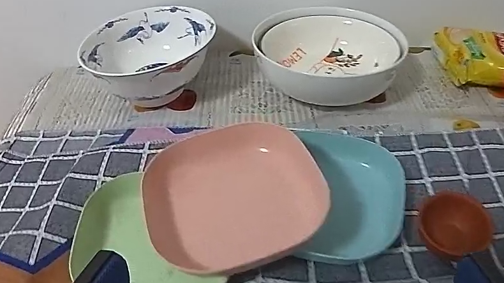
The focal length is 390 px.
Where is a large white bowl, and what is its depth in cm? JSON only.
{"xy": [144, 52], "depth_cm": 52.7}
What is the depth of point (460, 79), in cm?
50.0
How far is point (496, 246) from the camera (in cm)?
32.7
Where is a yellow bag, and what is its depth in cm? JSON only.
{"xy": [474, 55], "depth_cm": 49.3}
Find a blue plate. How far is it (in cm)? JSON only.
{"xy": [363, 176], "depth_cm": 38.5}
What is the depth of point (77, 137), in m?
0.429
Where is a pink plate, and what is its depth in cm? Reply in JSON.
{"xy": [233, 196], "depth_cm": 33.2}
